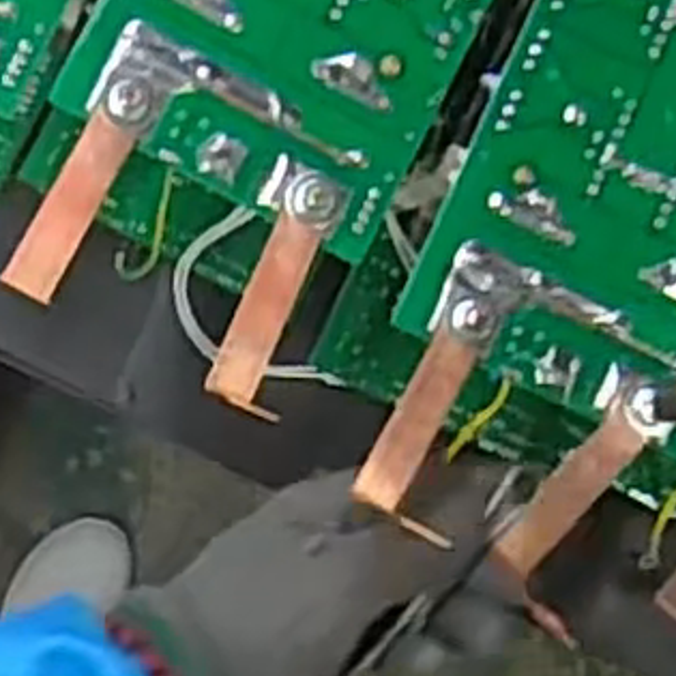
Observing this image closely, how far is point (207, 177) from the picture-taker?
0.45 metres

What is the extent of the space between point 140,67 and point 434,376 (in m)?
0.14

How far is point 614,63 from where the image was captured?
47.9cm

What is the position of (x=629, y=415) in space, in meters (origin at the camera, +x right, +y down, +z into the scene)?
(0.094, 0.025, 0.472)

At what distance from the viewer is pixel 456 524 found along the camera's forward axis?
1.611ft

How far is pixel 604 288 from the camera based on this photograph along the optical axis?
0.48m

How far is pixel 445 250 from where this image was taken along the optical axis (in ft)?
1.54

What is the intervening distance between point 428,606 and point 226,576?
8.4 centimetres

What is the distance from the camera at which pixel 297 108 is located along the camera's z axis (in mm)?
455

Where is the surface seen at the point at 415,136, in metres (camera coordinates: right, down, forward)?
(0.024, -0.065, 0.463)

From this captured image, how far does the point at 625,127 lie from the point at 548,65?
33mm

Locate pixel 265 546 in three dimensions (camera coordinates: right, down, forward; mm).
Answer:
(-24, 67, 461)

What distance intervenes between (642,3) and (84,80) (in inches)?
7.30

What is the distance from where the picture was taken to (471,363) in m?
0.46

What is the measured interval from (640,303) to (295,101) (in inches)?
5.17

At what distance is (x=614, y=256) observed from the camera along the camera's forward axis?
1.570ft

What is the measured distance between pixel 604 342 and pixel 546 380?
0.03 meters

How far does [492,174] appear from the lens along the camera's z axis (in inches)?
18.55
